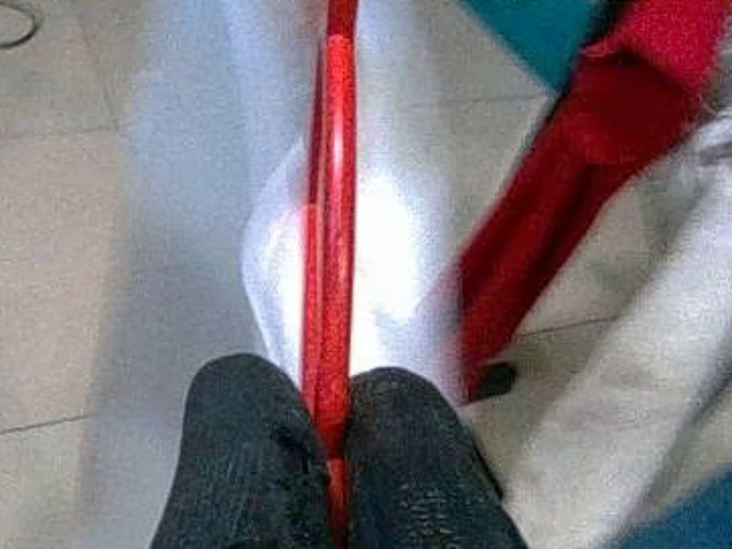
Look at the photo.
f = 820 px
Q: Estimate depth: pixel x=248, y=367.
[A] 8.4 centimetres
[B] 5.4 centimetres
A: A
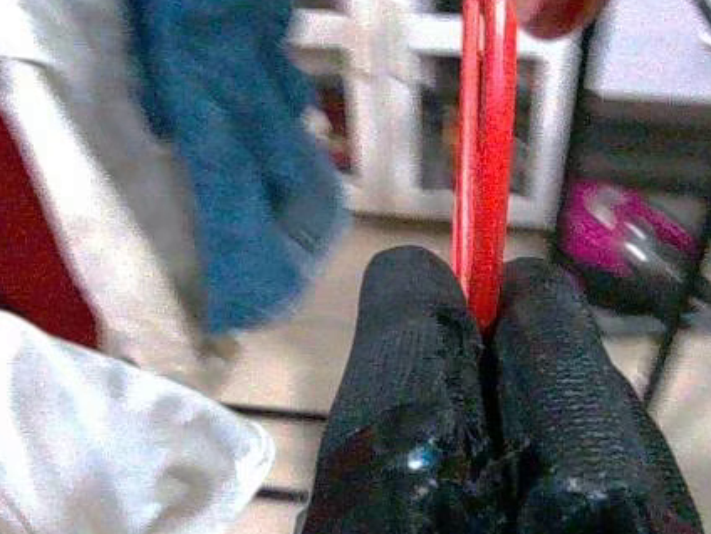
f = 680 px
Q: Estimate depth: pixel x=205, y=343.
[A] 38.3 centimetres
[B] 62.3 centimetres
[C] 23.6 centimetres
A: B
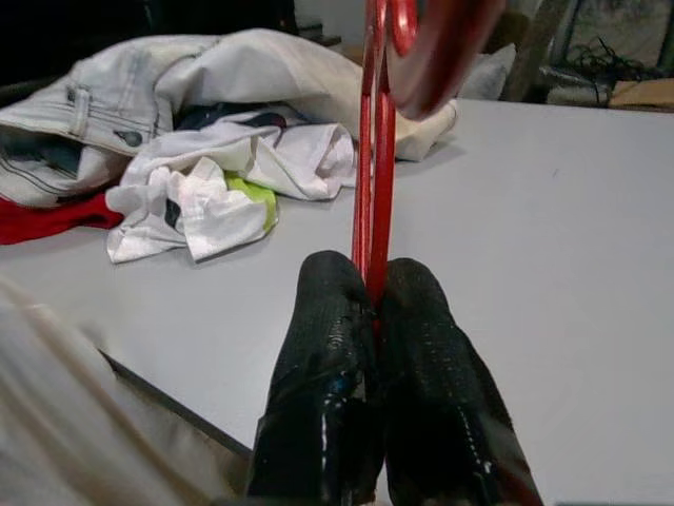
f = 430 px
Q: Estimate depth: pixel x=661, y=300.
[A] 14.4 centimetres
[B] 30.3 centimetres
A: B
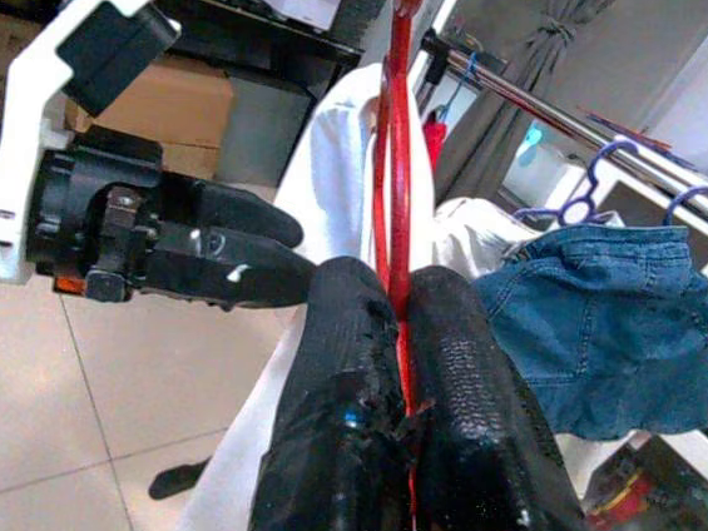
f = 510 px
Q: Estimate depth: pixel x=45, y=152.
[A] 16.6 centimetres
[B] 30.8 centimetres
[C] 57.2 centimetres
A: A
